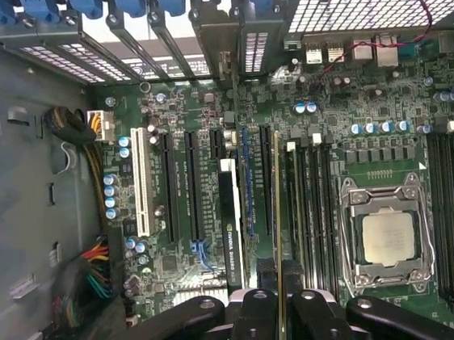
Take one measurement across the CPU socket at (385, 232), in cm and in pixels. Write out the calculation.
Actual size ≈ 8.4 cm
Edges: (382, 186), (390, 285)
Size in the image = √((390 - 382)² + (285 - 186)²) = 99 px
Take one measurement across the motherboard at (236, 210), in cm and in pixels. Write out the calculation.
Actual size ≈ 27.7 cm
Edges: (109, 222), (438, 193)
Size in the image = √((438 - 109)² + (222 - 193)²) = 330 px
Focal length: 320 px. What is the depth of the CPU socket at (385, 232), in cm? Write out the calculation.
Distance = focal length · actual size / size in the image = 320 · 8.4 / 99 = 27.2 cm
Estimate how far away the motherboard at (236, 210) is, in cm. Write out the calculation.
Distance = focal length · actual size / size in the image = 320 · 27.7 / 330 = 26.9 cm
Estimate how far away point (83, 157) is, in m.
0.25
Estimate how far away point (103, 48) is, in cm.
18.5
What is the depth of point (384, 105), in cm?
27.5
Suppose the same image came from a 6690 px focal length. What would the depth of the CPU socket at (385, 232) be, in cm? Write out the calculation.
Distance = focal length · actual size / size in the image = 6690 · 8.4 / 99 = 567.6 cm
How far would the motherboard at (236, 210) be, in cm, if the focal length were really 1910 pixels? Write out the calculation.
Distance = focal length · actual size / size in the image = 1910 · 27.7 / 330 = 160.3 cm
